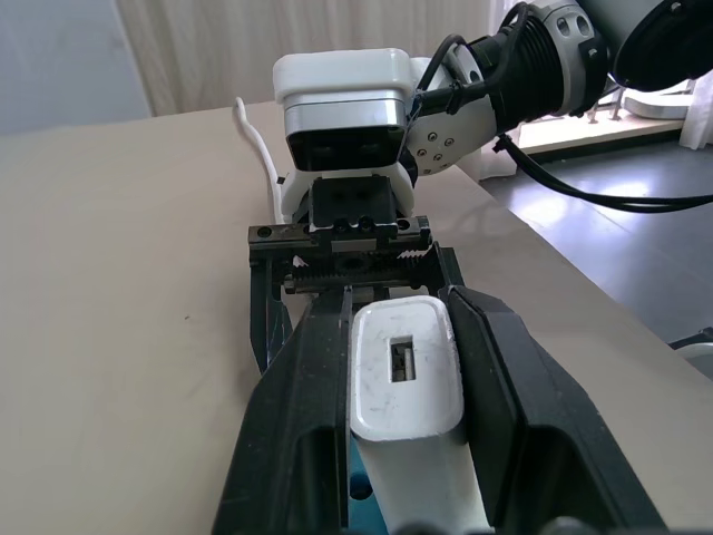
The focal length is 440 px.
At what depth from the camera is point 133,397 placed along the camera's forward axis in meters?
0.208

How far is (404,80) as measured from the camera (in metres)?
0.152

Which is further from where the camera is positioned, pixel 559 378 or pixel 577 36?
pixel 577 36

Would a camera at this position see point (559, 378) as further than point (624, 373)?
No

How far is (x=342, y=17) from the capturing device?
1.339 m

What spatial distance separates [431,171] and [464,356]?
20.6cm

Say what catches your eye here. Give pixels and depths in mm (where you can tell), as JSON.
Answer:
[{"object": "white charger", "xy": [403, 373], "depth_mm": 85}, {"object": "pale curtain", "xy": [224, 50]}]

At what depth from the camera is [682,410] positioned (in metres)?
0.181

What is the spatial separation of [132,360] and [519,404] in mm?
220

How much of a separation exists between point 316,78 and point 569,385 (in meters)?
0.128

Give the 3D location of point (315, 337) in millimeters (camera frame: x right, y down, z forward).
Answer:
(-7, 12, 76)

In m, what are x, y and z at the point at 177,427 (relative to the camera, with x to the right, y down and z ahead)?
(-0.079, 0.070, 0.192)

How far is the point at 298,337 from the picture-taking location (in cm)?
7.8

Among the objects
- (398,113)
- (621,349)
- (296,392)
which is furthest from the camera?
(621,349)

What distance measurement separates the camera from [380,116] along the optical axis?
0.152m

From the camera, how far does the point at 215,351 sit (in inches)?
8.84

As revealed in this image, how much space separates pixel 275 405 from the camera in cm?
6.4

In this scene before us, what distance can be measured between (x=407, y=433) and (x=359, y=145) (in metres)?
0.115
